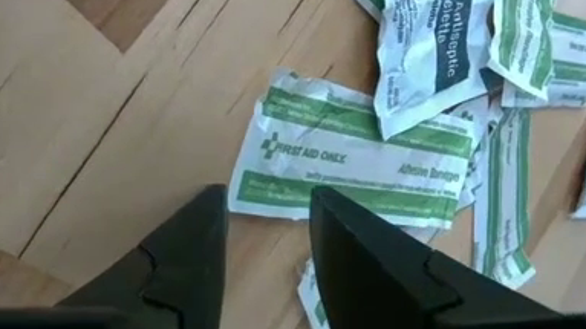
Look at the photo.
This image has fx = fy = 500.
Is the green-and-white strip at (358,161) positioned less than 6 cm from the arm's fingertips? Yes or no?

Yes

